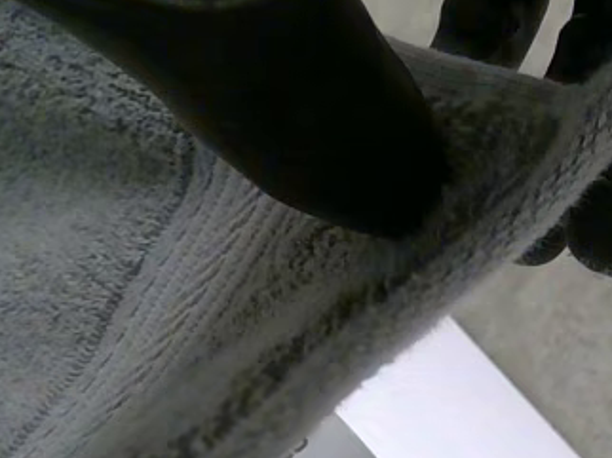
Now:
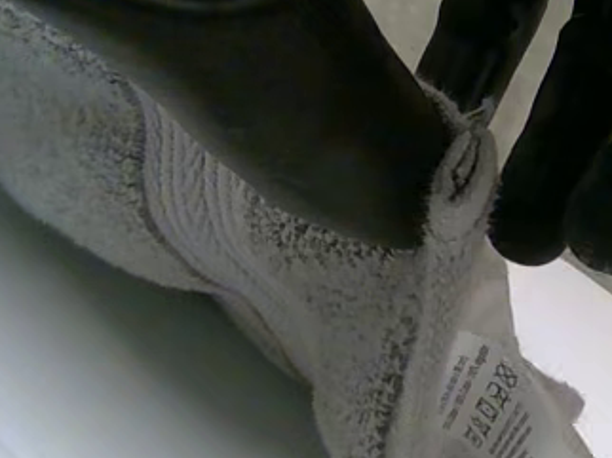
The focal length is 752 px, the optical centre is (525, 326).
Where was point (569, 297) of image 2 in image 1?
out of view
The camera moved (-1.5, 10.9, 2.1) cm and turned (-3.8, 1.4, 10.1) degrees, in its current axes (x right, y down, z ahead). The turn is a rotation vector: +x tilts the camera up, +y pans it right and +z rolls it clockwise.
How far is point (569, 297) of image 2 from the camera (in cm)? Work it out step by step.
Match in image 1: out of view, so can't triangulate
Depth by eye ≈ 63.7 cm
